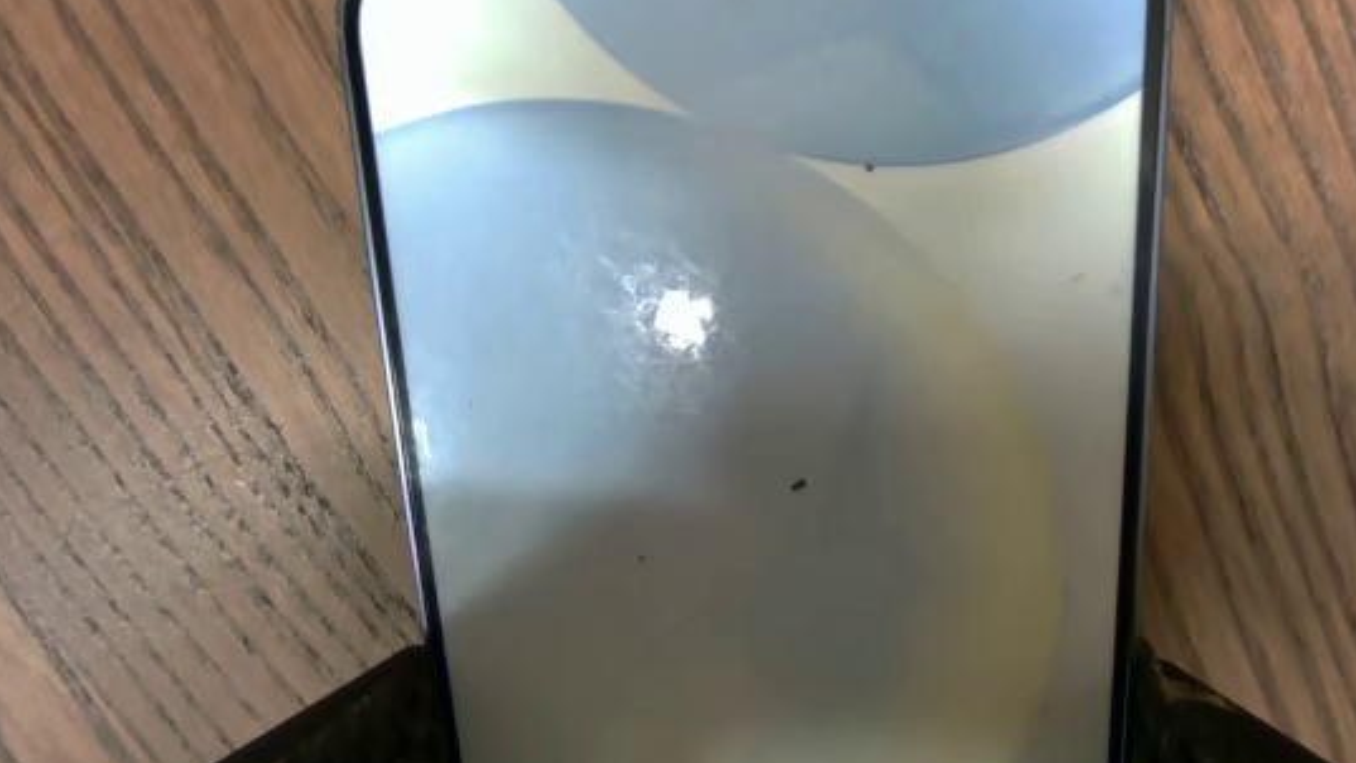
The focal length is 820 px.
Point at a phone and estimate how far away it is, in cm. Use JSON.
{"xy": [758, 178], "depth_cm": 7.4}
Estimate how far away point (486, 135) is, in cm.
7.5
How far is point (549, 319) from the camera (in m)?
0.078
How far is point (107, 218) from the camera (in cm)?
9.0
